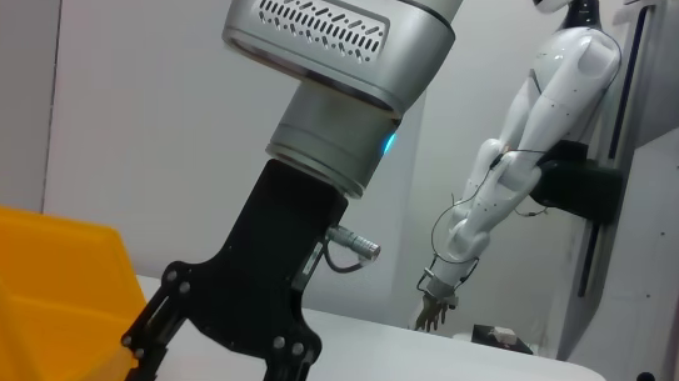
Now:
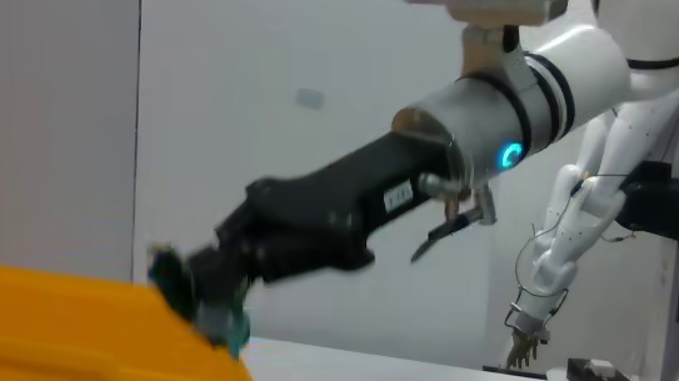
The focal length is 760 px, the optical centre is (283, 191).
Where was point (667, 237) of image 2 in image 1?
[577, 215]
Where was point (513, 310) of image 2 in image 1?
[426, 275]
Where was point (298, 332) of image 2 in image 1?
hidden
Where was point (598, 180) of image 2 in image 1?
[517, 155]
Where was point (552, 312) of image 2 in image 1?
[462, 280]
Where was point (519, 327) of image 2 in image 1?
[430, 292]
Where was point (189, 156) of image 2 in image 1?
[110, 92]
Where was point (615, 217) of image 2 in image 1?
[530, 192]
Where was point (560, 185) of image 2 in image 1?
[482, 158]
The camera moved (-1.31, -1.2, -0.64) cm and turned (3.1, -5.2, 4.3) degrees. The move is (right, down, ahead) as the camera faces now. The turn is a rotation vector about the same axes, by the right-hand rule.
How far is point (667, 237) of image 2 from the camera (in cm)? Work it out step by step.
Same point in image 1: (577, 215)
Lens distortion: small
Corrected for the turn = (577, 215) rotated by (-3.1, 5.2, -4.3) degrees = (663, 232)
Parallax in y = 232 - 237 = -5 px, too small to triangulate
Estimated depth ~ 194.2 cm
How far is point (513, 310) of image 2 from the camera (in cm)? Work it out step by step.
Same point in image 1: (426, 275)
Lens distortion: small
Corrected for the turn = (426, 275) rotated by (-3.1, 5.2, -4.3) degrees = (508, 305)
Parallax in x = 508 - 513 = -5 px, too small to triangulate
Estimated depth ~ 202.5 cm
